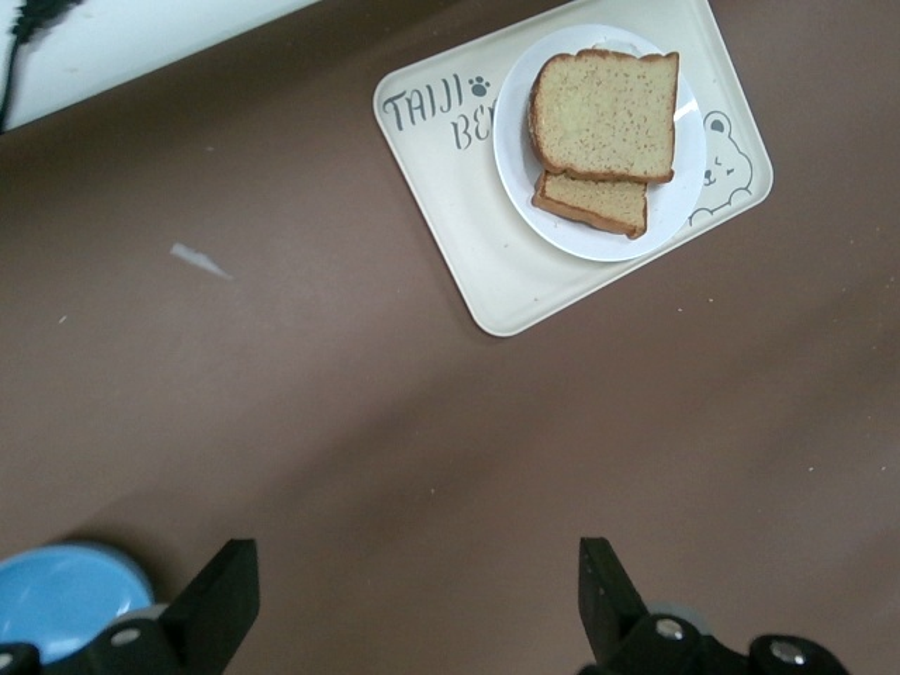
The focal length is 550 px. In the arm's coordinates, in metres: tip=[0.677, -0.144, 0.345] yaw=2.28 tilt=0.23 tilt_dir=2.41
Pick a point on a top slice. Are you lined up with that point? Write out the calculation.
Top slice: at (601, 106)
Spot straight below the gripper: (358, 392)
Offset right in the image ≈ 0.220 m
Offset up in the image ≈ 0.254 m
Image right, in the arm's axes = (cos(yaw), sin(yaw)) = (cos(2.28), sin(2.28)) = (-0.651, 0.759)
Image up, in the arm's axes = (-sin(yaw), cos(yaw)) = (-0.759, -0.651)
Move = offset right * image right + offset up * image up = 0.220 * (-0.651, 0.759) + 0.254 * (-0.759, -0.651) = (-0.336, 0.002) m
New position = tip + move = (0.677, -0.144) + (-0.336, 0.002) = (0.341, -0.142) m
Distance to move = sqrt((-0.336)^2 + 0.002^2) = 0.336 m
Lined up (within 0.02 m)? 0.336 >= 0.02, so no
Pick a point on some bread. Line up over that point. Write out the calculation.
Bread: at (608, 204)
Spot straight below the gripper: (358, 392)
Offset right in the image ≈ 0.238 m
Offset up in the image ≈ 0.171 m
Image right, in the arm's axes = (cos(yaw), sin(yaw)) = (cos(2.28), sin(2.28)) = (-0.651, 0.759)
Image up, in the arm's axes = (-sin(yaw), cos(yaw)) = (-0.759, -0.651)
Move = offset right * image right + offset up * image up = 0.238 * (-0.651, 0.759) + 0.171 * (-0.759, -0.651) = (-0.285, 0.069) m
New position = tip + move = (0.677, -0.144) + (-0.285, 0.069) = (0.392, -0.075) m
Distance to move = sqrt((-0.285)^2 + 0.069^2) = 0.293 m
Already lined up (within 0.02 m)? 0.293 >= 0.02, so no
